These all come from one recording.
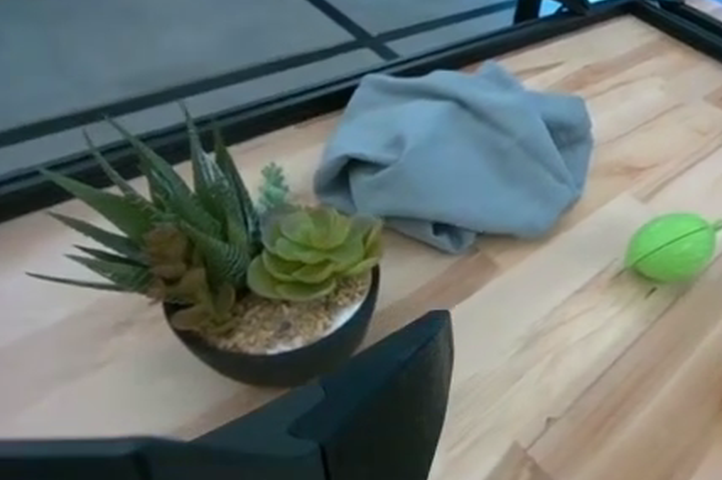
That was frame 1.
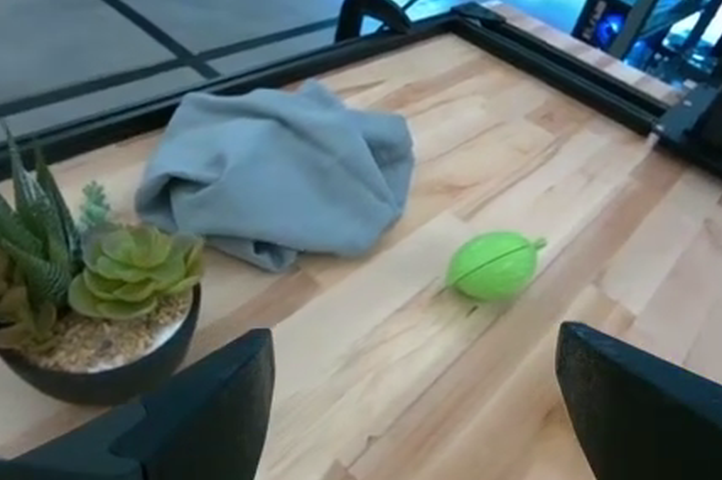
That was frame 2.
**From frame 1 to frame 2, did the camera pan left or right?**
right

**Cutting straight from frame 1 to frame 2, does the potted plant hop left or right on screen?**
left

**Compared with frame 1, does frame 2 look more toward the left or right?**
right

